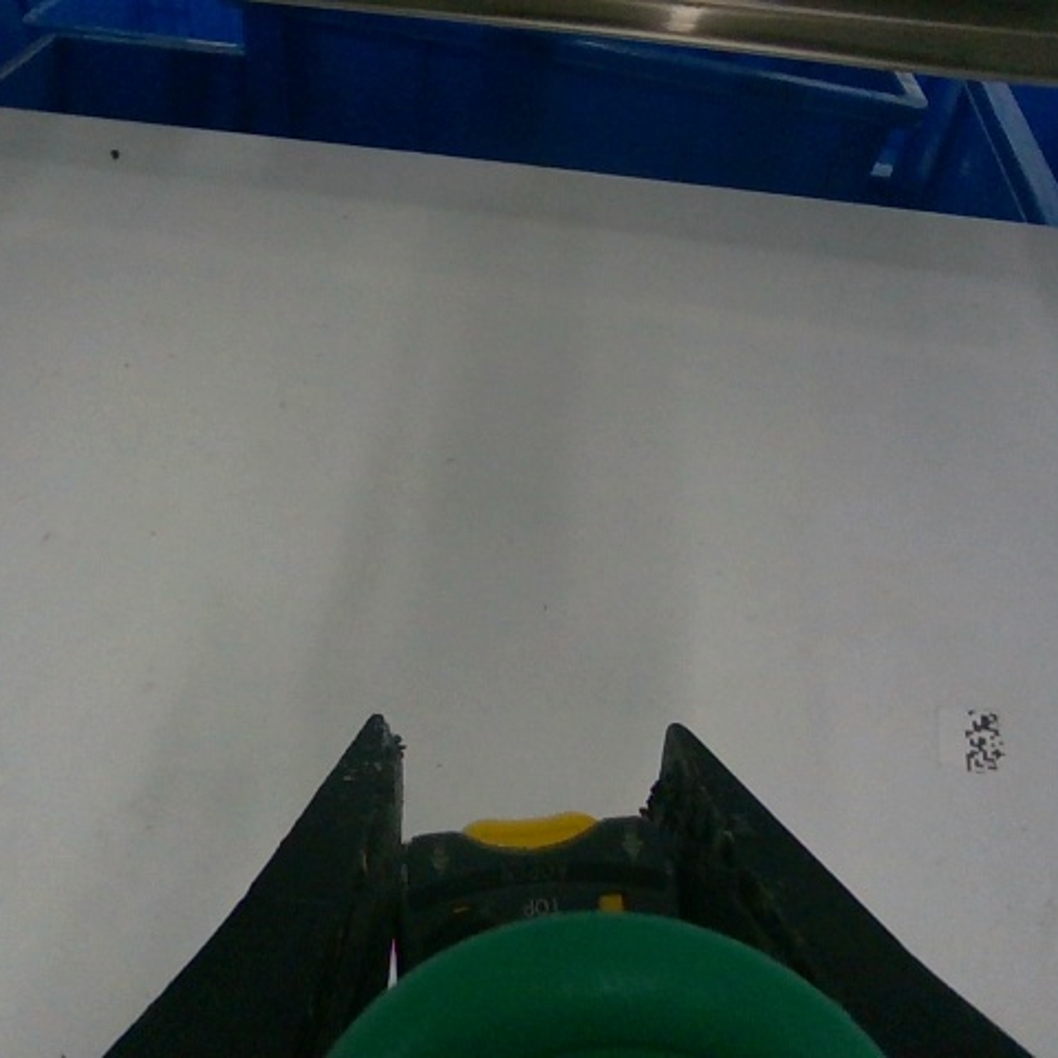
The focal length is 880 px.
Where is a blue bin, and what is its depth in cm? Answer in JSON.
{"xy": [527, 98], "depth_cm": 61.7}
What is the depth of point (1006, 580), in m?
0.275
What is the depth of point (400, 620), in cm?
26.2
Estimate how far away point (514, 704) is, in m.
0.248
